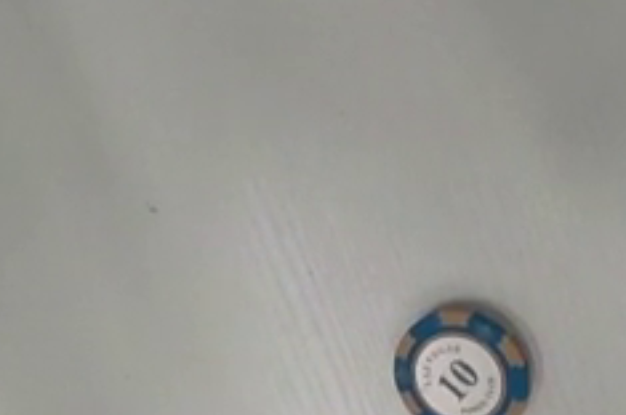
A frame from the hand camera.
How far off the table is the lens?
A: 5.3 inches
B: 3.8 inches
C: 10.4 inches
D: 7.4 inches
C
